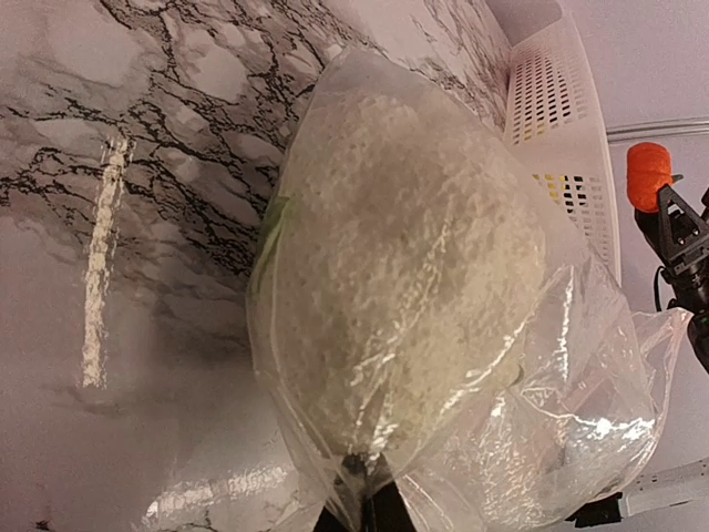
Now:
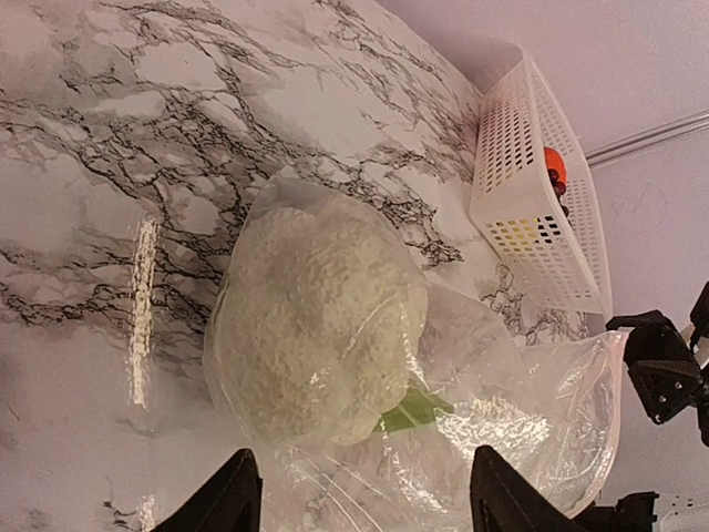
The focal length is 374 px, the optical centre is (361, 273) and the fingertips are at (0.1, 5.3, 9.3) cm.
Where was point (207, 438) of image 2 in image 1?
[201, 417]
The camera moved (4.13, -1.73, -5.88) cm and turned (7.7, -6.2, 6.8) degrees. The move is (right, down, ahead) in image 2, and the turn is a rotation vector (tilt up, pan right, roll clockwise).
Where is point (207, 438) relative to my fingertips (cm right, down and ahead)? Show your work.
In image 1: (201, 417)
Lens distortion: too large to triangulate
Estimated depth ≈ 15.5 cm
Right of the camera ≈ -7.3 cm
Down from the camera ≈ 7.8 cm
Offset = (right, down, depth) - fingertips = (-7.3, 7.8, 15.5) - (0.1, 5.3, 9.3) = (-7.4, 2.5, 6.2) cm
Would closing now pinch that exact spot? no
